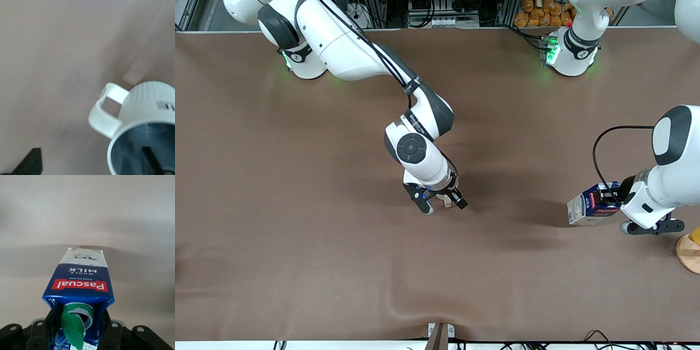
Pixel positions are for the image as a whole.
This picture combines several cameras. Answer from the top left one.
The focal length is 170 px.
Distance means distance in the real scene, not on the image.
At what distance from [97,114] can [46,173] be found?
0.733 ft

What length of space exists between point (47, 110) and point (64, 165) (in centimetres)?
10.1

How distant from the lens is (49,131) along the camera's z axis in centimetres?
27.5

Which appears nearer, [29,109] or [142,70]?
[142,70]

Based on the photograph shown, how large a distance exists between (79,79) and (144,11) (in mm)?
112

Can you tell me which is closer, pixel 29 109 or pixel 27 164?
pixel 27 164

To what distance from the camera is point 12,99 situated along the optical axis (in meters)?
0.274

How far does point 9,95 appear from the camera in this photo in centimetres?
27.2

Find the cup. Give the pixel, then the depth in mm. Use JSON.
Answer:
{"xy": [161, 127], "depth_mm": 215}

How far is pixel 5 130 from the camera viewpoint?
30.1 centimetres

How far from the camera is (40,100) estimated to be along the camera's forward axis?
25.9cm

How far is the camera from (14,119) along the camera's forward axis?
28.6cm

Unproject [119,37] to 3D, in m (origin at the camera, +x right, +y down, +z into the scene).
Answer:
(0.037, -0.057, 0.197)

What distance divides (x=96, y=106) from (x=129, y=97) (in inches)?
2.16

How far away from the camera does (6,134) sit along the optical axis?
0.303 metres

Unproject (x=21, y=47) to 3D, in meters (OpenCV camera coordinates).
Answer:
(-0.087, -0.053, 0.238)

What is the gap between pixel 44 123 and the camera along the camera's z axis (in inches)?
10.72
